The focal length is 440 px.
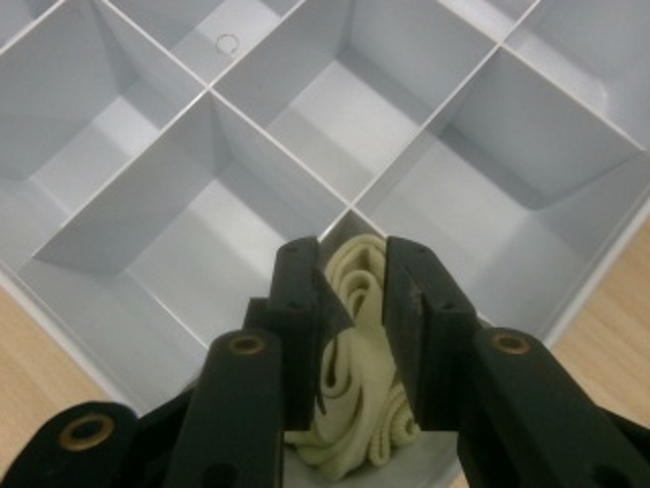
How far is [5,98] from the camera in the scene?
0.519 feet

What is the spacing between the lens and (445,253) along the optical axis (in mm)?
193

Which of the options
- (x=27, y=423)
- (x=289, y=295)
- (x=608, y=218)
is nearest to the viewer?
(x=289, y=295)

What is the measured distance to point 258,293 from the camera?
185mm

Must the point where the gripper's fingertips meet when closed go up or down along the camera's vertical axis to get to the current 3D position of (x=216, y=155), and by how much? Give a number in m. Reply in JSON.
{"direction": "up", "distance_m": 0.043}

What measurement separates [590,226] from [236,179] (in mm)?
136

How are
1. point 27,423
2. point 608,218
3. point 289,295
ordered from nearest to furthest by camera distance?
point 289,295 < point 608,218 < point 27,423

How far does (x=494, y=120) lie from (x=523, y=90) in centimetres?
2.4

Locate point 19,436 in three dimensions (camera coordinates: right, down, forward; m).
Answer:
(-0.123, 0.077, 0.172)

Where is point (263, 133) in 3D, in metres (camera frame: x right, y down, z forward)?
(-0.020, -0.035, 0.141)

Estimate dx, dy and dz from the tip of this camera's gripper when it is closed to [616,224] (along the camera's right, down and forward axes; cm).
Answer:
(7.5, -1.2, 1.1)

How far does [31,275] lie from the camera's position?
0.12 m

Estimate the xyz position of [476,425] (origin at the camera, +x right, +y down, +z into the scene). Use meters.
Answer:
(0.024, 0.029, 0.071)

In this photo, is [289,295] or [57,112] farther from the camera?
[57,112]

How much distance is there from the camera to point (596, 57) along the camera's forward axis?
0.673ft

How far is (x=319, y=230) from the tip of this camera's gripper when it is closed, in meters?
0.07

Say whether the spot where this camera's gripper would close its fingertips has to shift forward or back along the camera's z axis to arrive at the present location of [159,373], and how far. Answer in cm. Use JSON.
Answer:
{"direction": "forward", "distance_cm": 1.9}

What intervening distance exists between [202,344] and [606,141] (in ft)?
0.55

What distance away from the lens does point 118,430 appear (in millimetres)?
57

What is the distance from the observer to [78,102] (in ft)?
0.61

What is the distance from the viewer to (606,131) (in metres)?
0.15

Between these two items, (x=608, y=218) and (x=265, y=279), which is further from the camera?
(x=265, y=279)

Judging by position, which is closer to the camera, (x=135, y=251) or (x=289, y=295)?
(x=289, y=295)

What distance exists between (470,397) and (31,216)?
0.578 feet

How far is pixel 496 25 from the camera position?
0.22 metres

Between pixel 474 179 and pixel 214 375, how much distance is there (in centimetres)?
16.7

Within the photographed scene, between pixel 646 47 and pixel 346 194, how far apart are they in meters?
0.14
